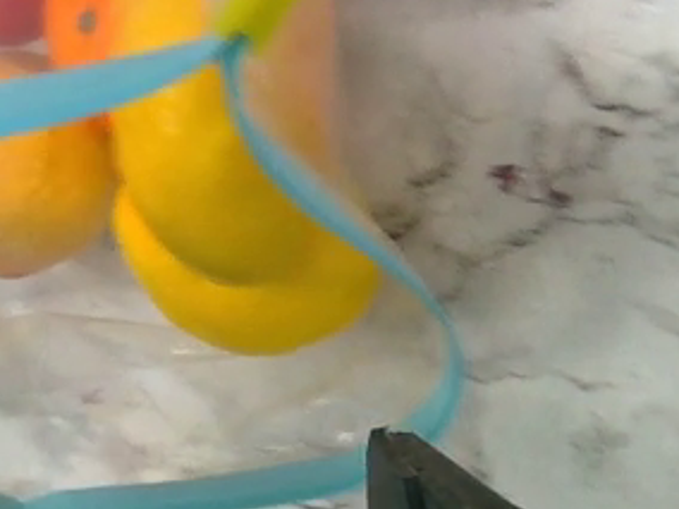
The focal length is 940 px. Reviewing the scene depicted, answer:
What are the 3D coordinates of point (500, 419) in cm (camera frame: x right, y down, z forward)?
(4.9, 5.1, 29.7)

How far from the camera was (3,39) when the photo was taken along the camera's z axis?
310 mm

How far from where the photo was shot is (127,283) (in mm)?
370

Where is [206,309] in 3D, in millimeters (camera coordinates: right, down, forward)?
(-36, 15, 250)

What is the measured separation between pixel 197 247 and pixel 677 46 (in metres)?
0.14

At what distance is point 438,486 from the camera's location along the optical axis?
11.5 cm

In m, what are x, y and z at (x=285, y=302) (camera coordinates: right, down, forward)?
(-0.014, 0.013, 0.244)

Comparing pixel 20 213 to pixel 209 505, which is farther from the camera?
pixel 20 213

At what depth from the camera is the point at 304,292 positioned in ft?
0.80

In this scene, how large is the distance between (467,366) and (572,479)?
4.6 centimetres

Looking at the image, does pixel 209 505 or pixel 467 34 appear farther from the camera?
pixel 467 34

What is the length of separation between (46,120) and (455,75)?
168 mm

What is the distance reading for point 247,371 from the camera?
1.130 feet

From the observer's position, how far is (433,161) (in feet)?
0.99

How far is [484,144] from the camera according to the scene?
0.960 ft

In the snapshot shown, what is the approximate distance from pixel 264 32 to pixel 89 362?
26.3 centimetres

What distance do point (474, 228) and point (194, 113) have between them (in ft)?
0.39

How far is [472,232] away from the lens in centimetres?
29.7

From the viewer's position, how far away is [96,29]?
0.885ft

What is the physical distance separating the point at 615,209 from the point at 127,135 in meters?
0.14
